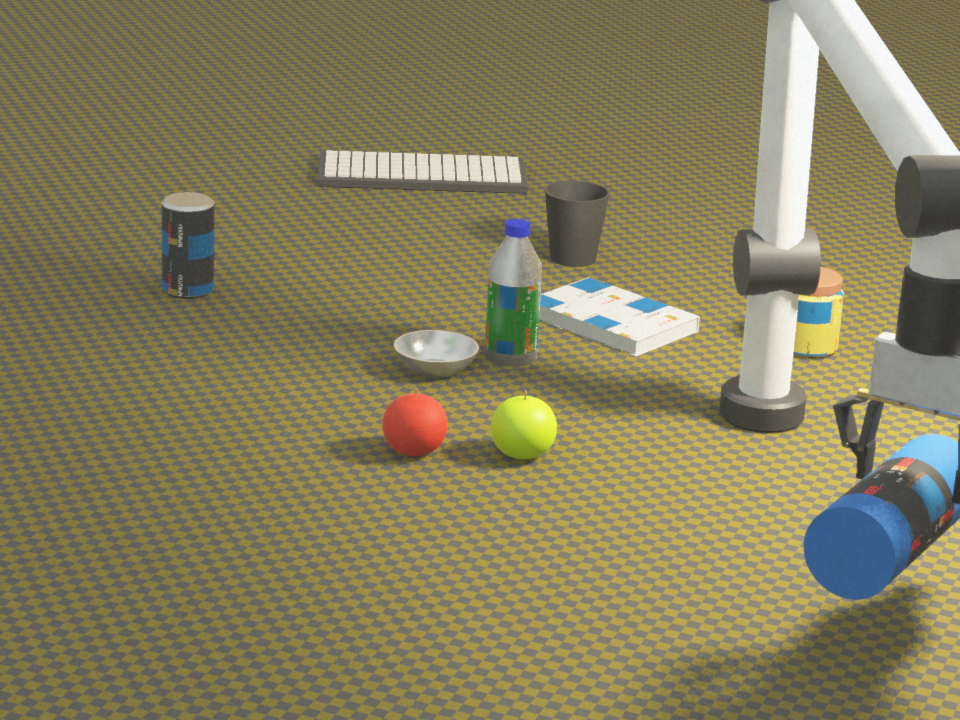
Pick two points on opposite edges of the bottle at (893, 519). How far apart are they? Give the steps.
Physical size ≈ 8.5 cm
Edges: (862, 480), (921, 553)
Apparent size = √((921 − 862)² + (553 − 480)²) = 94 px
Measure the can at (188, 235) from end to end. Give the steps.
Physical size ≈ 13.3 cm
Edges: (188, 192), (188, 298)
Apparent size = 298 − 192 = 106 px
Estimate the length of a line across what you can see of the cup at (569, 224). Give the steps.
Physical size ≈ 7.1 cm
Edges: (548, 224), (602, 224)
Apparent size = 602 − 548 = 54 px
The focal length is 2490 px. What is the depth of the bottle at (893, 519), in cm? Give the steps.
Distance = focal length × physical size / apparent size = 2490 × 8.5 / 94 = 225.2 cm
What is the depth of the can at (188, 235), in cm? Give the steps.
Distance = focal length × physical size / apparent size = 2490 × 13.3 / 106 = 312.4 cm
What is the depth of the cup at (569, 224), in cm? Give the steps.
Distance = focal length × physical size / apparent size = 2490 × 7.1 / 54 = 327.4 cm
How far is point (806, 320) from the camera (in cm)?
301.4
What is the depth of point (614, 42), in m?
4.364
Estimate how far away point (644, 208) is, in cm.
353.7
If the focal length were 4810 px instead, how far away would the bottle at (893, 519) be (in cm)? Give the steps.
Distance = focal length × physical size / apparent size = 4810 × 8.5 / 94 = 434.9 cm
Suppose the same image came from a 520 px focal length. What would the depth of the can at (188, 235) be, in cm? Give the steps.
Distance = focal length × physical size / apparent size = 520 × 13.3 / 106 = 65.2 cm
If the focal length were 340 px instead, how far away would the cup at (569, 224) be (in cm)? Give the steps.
Distance = focal length × physical size / apparent size = 340 × 7.1 / 54 = 44.7 cm
